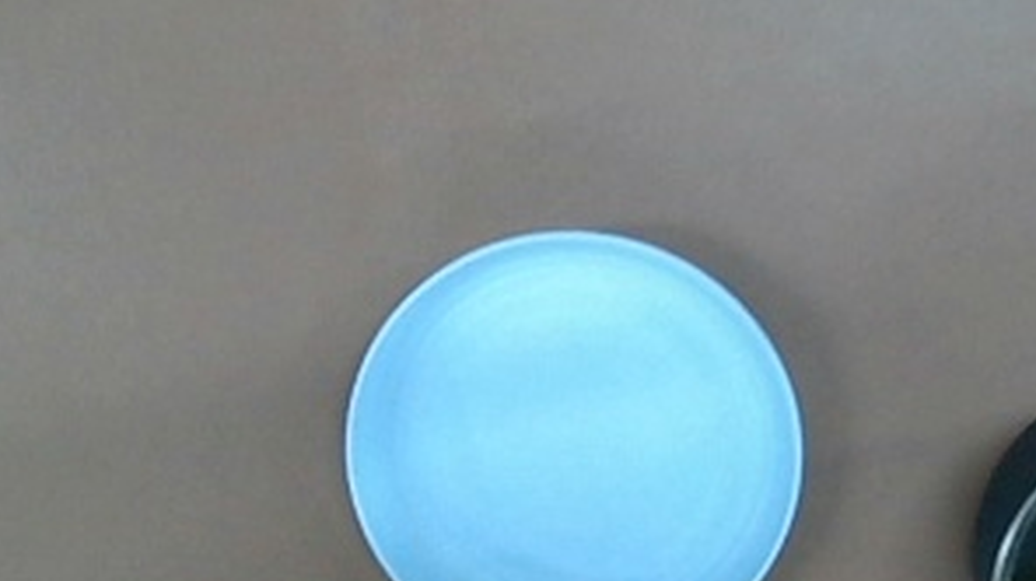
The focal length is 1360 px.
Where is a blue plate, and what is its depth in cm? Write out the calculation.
Pixel: (572, 453)
Opposite edges: (348, 451), (799, 451)
Size in pixels = 799 − 348 = 451 px
Actual size ≈ 19.8 cm
Depth = focal length × actual size / size in pixels = 1360 × 19.8 / 451 = 59.7 cm
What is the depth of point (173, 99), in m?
0.591
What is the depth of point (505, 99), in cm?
58.6
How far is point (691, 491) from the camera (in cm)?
61.3
